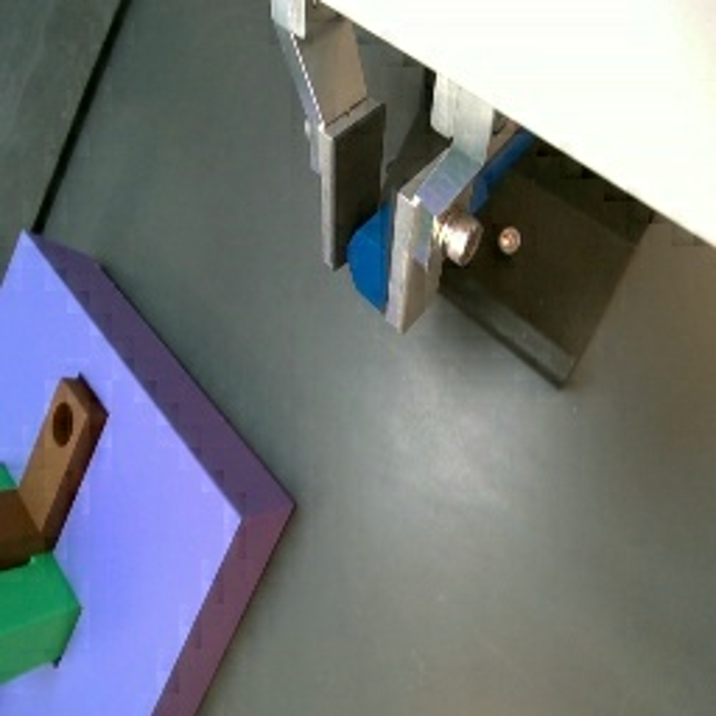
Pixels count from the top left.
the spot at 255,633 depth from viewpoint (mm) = 258
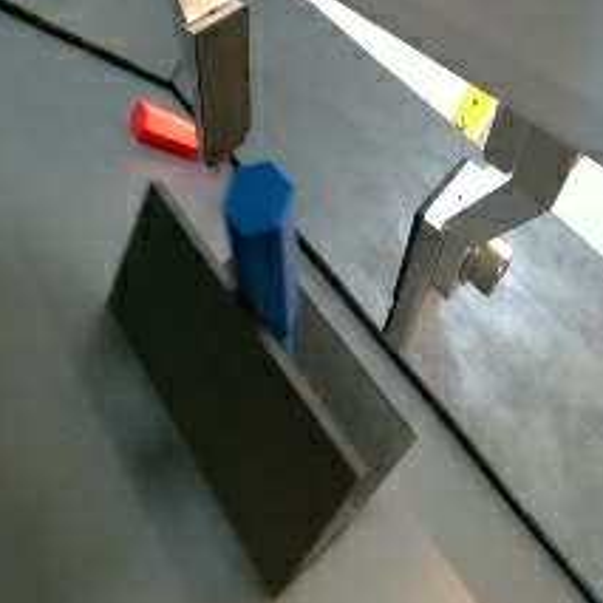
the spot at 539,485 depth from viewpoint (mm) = 327
